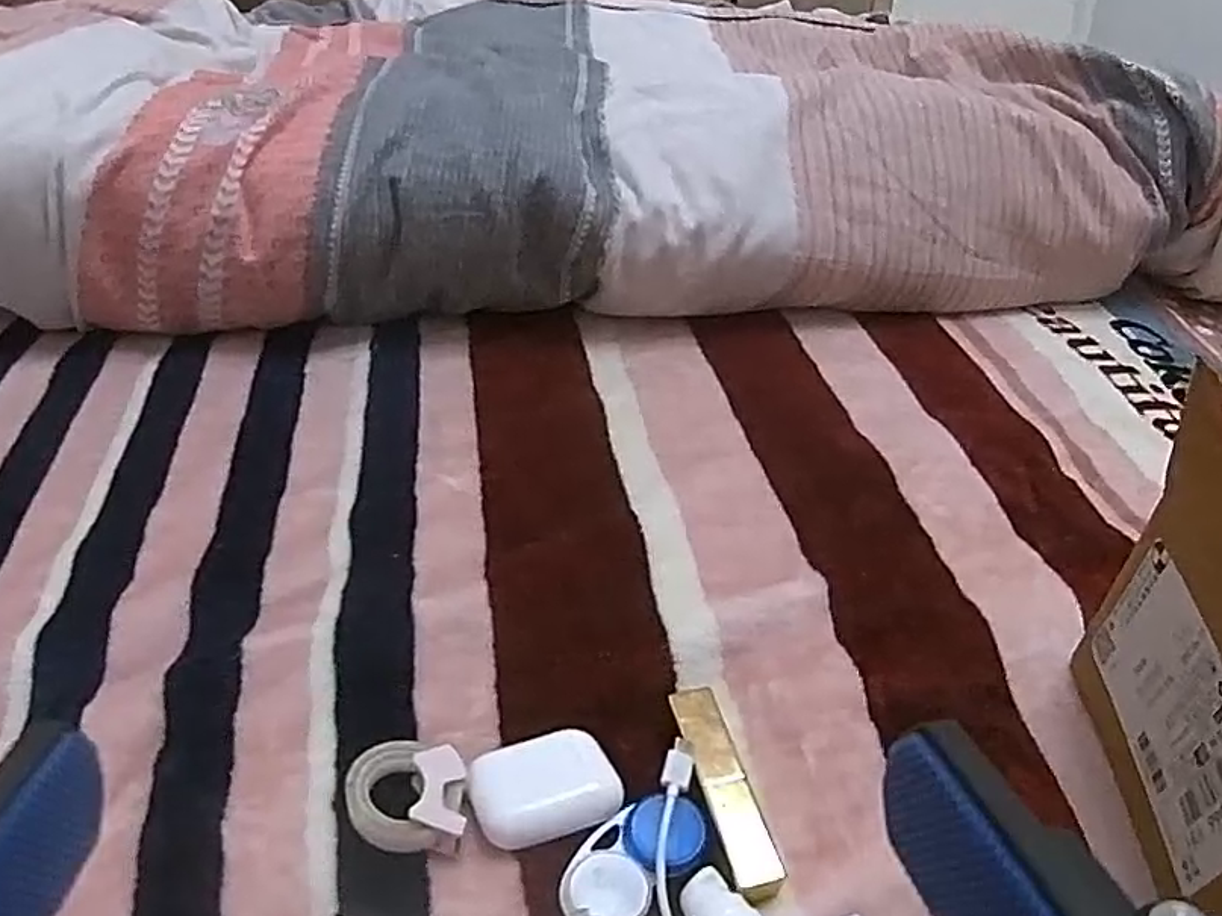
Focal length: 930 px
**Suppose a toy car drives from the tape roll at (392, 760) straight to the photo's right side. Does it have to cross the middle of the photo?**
Yes.

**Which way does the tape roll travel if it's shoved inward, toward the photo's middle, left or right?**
Right.

